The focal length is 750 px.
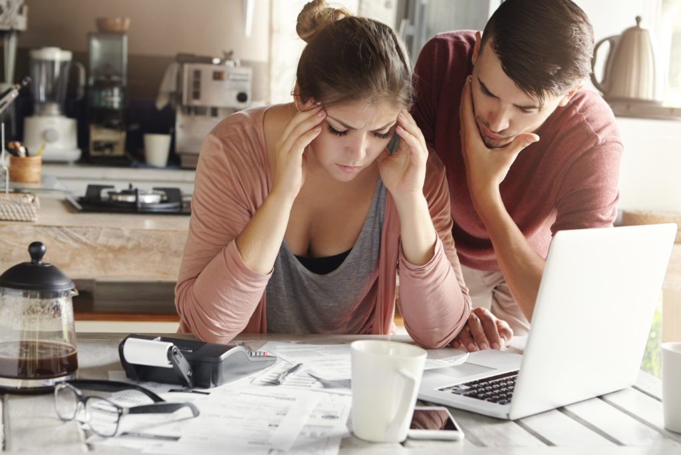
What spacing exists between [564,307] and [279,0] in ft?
10.6

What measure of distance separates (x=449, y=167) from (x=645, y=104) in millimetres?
1209

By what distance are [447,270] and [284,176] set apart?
1.08 feet

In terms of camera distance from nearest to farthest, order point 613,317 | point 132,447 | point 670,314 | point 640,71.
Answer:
point 132,447 → point 613,317 → point 670,314 → point 640,71

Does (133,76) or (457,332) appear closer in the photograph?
(457,332)

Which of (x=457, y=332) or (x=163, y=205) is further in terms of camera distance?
(x=163, y=205)

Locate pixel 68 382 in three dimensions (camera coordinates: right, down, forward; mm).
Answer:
(-322, 184, 884)

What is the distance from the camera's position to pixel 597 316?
0.99m

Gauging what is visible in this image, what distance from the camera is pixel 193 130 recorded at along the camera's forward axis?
3688 mm

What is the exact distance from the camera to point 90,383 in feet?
2.93

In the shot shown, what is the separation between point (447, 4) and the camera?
3.59m

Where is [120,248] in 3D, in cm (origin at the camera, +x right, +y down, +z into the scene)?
(-65, 6, 221)

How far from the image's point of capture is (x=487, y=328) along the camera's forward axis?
4.27 feet

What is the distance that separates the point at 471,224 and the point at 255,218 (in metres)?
0.70

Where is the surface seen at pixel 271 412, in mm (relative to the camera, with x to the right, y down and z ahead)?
(-83, 222, 896)

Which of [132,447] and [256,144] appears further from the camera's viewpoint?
[256,144]

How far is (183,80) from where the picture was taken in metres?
3.64

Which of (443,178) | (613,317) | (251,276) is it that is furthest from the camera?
(443,178)

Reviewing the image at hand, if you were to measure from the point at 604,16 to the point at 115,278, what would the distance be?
6.59 ft

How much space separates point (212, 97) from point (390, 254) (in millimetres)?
2418

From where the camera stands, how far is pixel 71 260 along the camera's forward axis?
218 centimetres

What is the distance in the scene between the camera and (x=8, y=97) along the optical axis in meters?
2.43

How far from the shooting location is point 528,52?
1374mm
